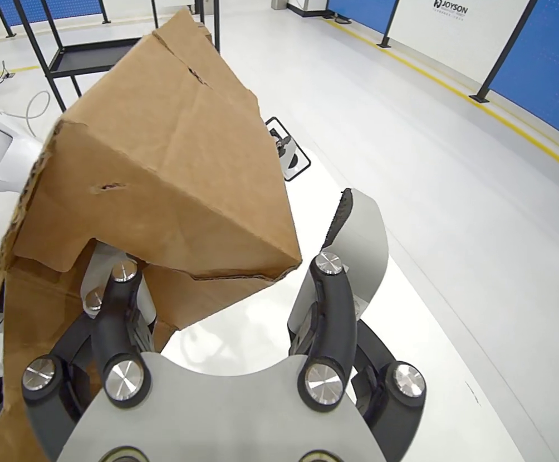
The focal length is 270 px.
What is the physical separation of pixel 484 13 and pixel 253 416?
3.24 m

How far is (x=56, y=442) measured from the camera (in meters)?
0.06

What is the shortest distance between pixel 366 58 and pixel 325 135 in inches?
62.16

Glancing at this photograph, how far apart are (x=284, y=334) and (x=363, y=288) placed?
394 millimetres

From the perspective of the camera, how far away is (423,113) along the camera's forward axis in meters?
2.16

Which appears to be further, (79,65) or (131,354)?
(79,65)

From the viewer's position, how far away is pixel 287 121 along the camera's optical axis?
189.5 cm

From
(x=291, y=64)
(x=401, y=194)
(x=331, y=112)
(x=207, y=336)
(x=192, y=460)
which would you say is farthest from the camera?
(x=291, y=64)

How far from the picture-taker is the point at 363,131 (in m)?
1.93

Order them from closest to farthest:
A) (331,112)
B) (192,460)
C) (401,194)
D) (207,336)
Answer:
(192,460) → (207,336) → (401,194) → (331,112)

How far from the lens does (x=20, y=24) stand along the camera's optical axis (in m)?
2.25

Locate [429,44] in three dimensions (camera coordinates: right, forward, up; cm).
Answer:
(150.0, 257.8, 183.4)

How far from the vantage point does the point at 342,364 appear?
7.2cm

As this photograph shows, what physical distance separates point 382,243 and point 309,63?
2.96 metres

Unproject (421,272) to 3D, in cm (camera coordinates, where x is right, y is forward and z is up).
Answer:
(62.5, 130.9, -18.4)

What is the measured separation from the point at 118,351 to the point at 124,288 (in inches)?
0.84

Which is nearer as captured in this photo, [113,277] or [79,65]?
[113,277]

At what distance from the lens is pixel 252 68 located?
7.742ft

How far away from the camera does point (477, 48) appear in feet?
7.43

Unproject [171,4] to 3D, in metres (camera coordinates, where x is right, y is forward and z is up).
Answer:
(-1.429, 3.015, 3.025)

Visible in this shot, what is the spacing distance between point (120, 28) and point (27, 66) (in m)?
1.21

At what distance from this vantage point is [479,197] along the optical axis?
64.59 inches
